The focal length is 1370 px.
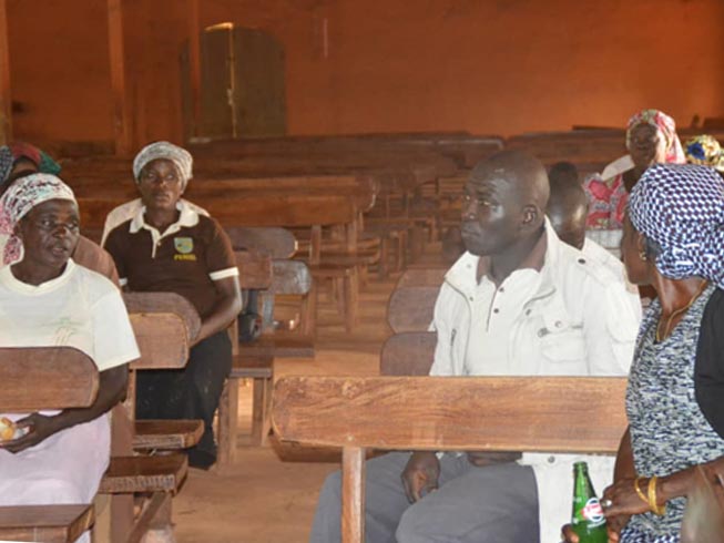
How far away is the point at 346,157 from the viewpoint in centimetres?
1277

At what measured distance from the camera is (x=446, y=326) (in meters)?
3.33

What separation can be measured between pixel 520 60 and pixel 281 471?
603 inches

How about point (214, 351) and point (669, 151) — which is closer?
point (214, 351)

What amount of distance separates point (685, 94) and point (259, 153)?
8656mm

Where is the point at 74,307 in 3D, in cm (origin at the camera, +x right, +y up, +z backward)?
(-76, -10, -363)

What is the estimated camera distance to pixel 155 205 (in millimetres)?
5430

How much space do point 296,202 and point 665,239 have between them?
5846 millimetres

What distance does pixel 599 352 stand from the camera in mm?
3059

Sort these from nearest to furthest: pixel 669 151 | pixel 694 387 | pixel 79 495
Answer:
pixel 694 387 → pixel 79 495 → pixel 669 151

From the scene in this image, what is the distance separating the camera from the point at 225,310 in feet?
17.3

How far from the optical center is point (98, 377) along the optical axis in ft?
10.8

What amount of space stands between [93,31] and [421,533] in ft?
56.5

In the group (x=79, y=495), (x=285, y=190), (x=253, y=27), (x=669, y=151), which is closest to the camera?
(x=79, y=495)

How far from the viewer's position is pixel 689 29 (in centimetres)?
1986

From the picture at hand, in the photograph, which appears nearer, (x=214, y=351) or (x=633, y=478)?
(x=633, y=478)

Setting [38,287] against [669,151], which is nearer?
[38,287]

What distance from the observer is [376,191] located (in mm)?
9211

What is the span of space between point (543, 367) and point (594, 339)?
0.13 meters

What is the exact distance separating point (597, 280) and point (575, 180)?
2.09 meters

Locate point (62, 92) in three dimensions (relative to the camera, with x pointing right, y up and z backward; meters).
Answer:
(-4.24, 2.54, -19.34)

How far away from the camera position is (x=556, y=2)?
65.7 feet

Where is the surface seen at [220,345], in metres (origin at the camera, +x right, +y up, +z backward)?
(-0.55, -0.29, -5.33)
